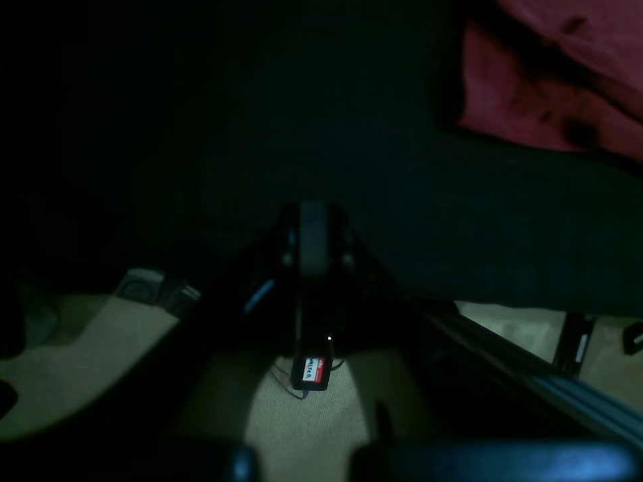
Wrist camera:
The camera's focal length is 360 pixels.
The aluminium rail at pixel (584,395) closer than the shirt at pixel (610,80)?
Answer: no
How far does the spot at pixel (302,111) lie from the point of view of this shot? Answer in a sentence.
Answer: The distance from the camera to the spot at pixel (302,111) is 19.3 centimeters.
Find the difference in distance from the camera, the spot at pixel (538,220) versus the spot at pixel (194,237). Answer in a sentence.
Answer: The depth of the spot at pixel (538,220) minus the depth of the spot at pixel (194,237) comes out to 6.9 centimeters.
